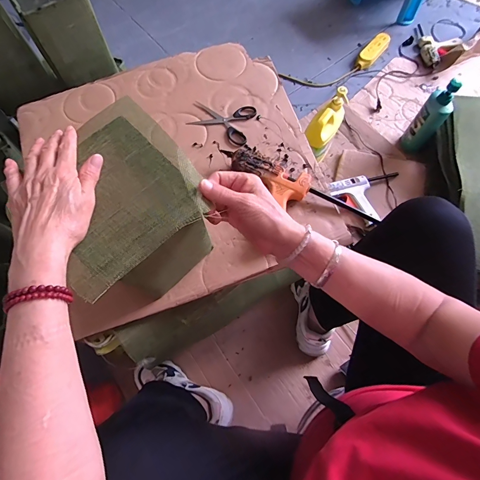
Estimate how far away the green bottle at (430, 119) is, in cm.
93.6
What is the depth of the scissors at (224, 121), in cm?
68.1
